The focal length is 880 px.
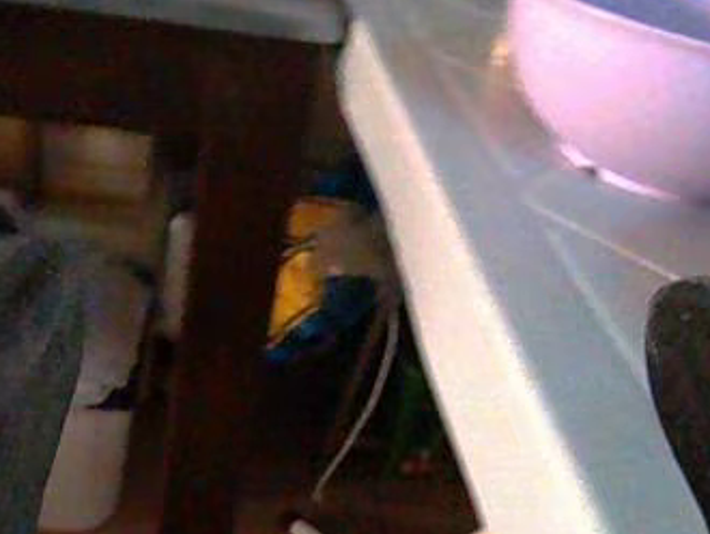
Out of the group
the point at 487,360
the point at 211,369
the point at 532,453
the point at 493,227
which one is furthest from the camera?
the point at 211,369

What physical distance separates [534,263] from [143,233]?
0.82 metres

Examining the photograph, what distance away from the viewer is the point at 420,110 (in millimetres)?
361

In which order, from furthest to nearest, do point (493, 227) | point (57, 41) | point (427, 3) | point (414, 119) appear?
point (427, 3) > point (57, 41) > point (414, 119) > point (493, 227)

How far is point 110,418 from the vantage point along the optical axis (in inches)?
35.36

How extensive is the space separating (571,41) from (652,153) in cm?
4.6

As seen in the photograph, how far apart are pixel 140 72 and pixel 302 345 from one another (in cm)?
51.6

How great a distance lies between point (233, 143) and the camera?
508 mm

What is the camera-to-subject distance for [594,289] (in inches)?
10.15

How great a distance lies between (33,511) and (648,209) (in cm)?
26.7

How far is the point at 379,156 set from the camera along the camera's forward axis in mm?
374

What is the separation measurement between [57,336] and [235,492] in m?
0.63

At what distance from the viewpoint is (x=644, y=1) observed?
1.229ft

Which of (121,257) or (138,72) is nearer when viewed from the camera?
(138,72)

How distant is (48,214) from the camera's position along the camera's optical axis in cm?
101.6

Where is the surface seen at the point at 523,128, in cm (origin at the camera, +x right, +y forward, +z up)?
(7.0, 36.3, 5.8)

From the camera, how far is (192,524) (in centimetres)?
71.1

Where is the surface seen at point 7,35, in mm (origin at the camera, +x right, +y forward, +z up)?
(-184, 447, 122)

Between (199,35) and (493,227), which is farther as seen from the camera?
(199,35)

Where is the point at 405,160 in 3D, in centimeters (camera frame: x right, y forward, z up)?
(1.9, 33.5, 4.1)

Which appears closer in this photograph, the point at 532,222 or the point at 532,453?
the point at 532,453

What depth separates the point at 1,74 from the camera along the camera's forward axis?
46.4 cm

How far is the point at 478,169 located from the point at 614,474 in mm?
153
